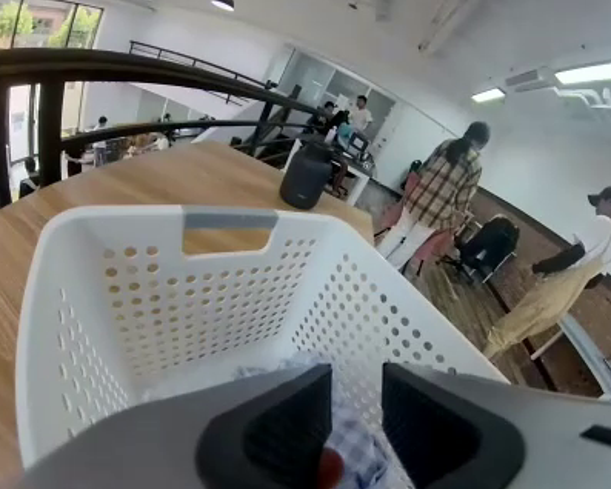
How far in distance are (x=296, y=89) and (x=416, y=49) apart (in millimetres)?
2883

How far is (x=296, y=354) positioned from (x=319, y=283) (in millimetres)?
115

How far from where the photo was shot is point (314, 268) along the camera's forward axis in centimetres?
27.4

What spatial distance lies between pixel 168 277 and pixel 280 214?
0.107 m

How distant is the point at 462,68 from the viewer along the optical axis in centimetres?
364.5

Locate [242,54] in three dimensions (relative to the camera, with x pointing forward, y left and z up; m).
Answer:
(4.656, 1.643, 4.370)

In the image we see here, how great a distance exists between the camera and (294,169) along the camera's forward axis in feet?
2.275

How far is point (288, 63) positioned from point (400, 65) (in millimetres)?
2582

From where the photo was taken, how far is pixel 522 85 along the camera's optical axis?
75.38 inches

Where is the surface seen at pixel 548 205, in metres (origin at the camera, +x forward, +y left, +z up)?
(2.427, -3.768, 0.695)

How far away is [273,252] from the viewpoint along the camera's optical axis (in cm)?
22.9

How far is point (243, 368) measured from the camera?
0.940ft

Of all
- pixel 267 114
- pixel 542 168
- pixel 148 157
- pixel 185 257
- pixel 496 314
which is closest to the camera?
pixel 185 257

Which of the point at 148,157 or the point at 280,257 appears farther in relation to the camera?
the point at 148,157

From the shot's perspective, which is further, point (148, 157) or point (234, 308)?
point (148, 157)

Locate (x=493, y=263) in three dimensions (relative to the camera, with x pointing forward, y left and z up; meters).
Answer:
(2.527, -2.547, -0.249)

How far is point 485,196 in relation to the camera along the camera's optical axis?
4136 mm

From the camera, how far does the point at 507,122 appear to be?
3.772 metres

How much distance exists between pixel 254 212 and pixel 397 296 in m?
0.150

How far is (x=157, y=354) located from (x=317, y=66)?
6.180 meters

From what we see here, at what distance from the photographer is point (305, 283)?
0.285 meters

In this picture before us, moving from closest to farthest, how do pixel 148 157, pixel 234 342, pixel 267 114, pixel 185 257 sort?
pixel 185 257 → pixel 234 342 → pixel 148 157 → pixel 267 114
